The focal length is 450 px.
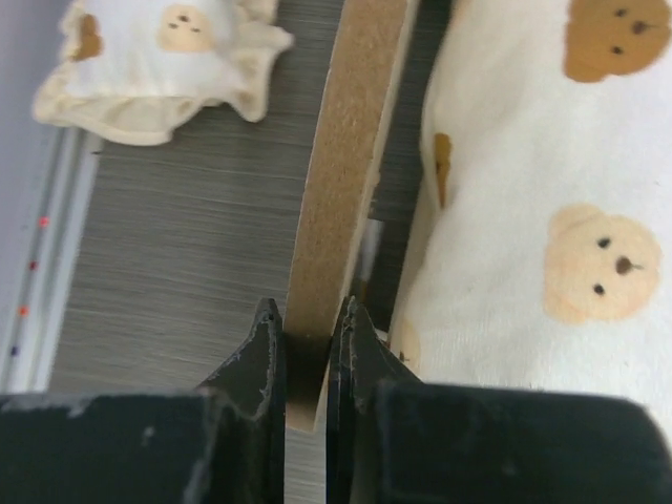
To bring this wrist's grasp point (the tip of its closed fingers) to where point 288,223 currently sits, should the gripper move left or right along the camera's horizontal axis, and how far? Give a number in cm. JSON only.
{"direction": "left", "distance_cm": 2.9}

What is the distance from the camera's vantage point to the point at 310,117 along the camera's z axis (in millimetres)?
353

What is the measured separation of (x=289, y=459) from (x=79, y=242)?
351mm

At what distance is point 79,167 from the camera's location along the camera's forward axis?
0.357 meters

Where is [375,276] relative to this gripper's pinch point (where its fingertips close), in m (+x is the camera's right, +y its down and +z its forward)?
(0.036, -0.001, 0.183)

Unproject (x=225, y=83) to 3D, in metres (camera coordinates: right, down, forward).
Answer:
(-0.075, -0.114, 0.303)

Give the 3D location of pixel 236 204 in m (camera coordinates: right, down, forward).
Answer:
(-0.076, -0.036, 0.345)

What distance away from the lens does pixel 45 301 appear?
347mm

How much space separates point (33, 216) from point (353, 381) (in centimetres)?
38.1

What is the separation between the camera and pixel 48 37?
37.8 cm

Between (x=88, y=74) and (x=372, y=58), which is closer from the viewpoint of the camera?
(x=372, y=58)

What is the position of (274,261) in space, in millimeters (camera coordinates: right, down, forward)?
(-46, 7, 337)

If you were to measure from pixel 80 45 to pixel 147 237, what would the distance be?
0.468 ft

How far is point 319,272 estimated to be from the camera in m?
0.105

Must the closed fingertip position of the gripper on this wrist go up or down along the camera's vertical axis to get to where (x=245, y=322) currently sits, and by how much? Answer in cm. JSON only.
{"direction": "down", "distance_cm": 3.3}

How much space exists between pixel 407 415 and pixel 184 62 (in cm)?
31.9

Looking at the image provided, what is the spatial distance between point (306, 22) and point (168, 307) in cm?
25.0

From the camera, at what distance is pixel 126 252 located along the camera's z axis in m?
0.342

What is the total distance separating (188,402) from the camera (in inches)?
1.30

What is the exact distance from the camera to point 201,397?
3.4 centimetres

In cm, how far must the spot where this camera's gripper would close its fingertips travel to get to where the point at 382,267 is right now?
18.9

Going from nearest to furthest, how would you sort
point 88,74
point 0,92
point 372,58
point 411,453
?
point 411,453
point 372,58
point 88,74
point 0,92

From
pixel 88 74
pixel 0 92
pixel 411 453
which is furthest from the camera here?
pixel 0 92

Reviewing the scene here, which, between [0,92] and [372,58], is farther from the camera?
[0,92]

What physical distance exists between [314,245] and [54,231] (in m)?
0.336

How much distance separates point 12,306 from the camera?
0.354m

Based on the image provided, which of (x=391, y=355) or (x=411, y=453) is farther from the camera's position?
(x=391, y=355)
